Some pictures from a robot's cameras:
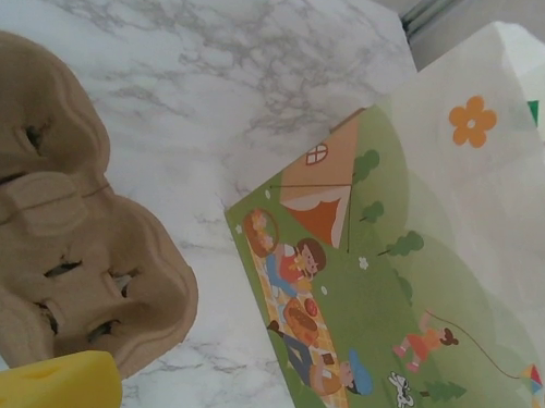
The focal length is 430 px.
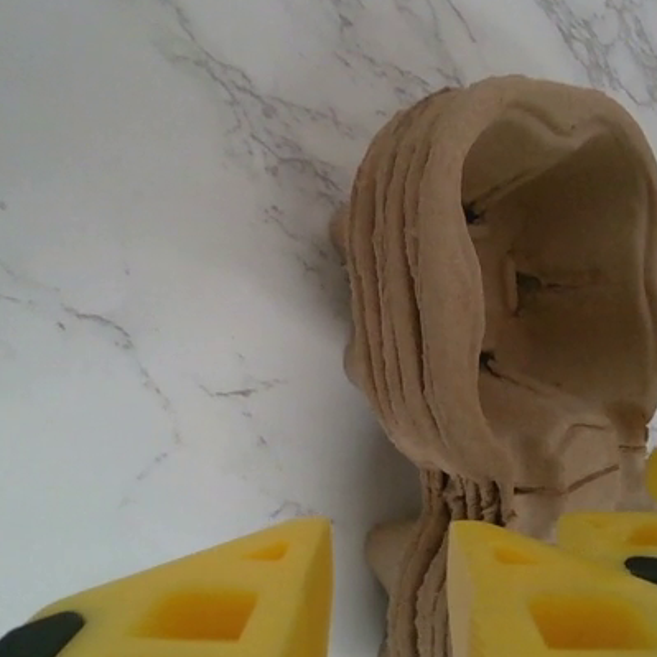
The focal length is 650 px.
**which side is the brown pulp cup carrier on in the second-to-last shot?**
left

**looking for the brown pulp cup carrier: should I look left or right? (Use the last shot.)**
right

